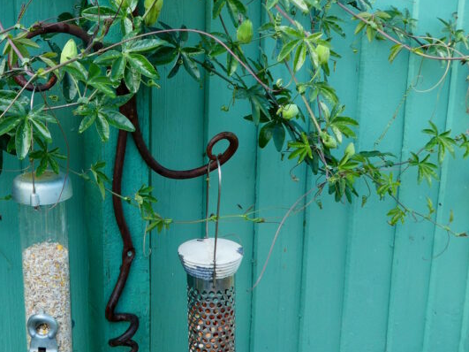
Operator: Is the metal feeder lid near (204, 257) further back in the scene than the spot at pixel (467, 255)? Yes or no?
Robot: no
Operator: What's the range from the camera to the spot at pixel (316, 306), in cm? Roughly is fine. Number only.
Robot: 119
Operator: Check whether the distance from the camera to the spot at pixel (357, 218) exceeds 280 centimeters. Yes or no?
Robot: no
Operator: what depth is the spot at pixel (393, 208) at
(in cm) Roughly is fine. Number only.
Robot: 118
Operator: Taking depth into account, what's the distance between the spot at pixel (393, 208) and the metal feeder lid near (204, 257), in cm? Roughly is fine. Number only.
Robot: 41
